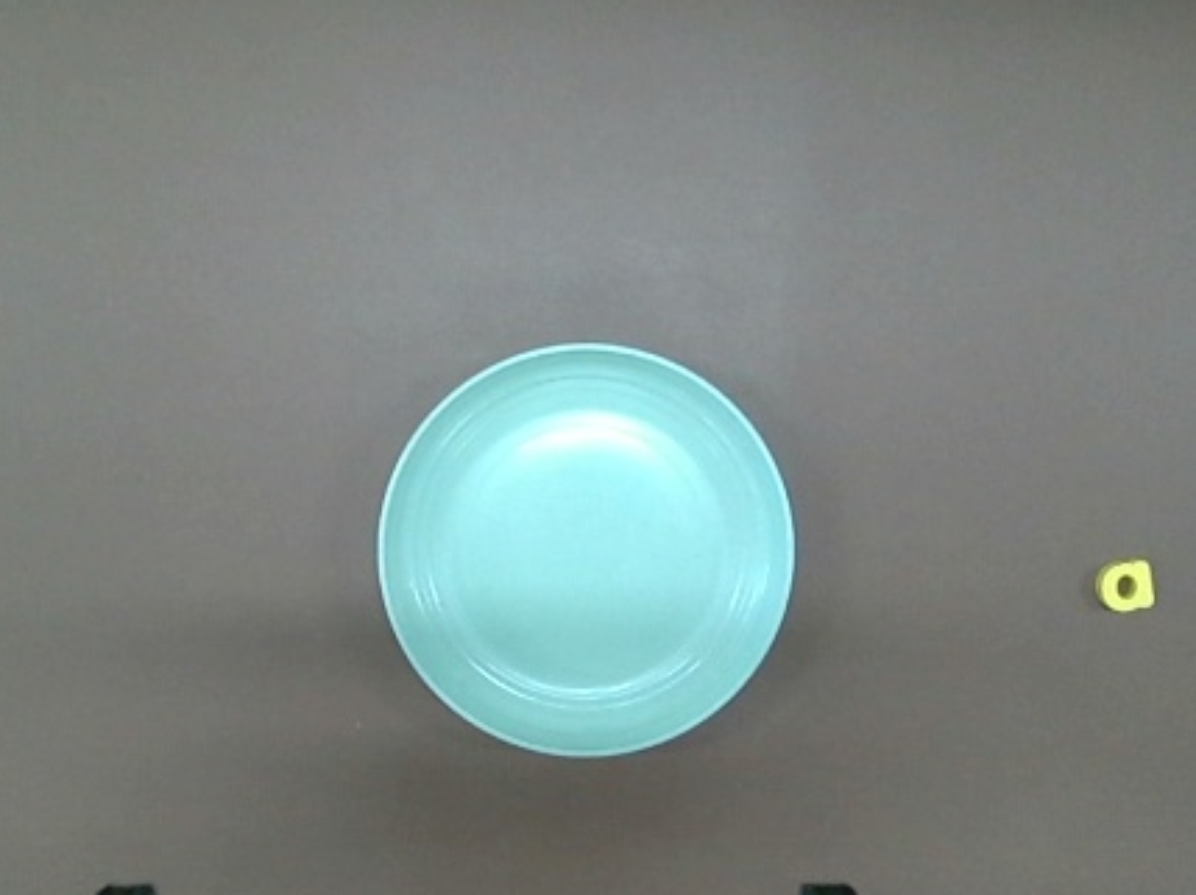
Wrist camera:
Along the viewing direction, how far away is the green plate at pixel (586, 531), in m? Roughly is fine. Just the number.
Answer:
0.53
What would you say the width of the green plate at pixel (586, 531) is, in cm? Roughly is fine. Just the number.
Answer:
20
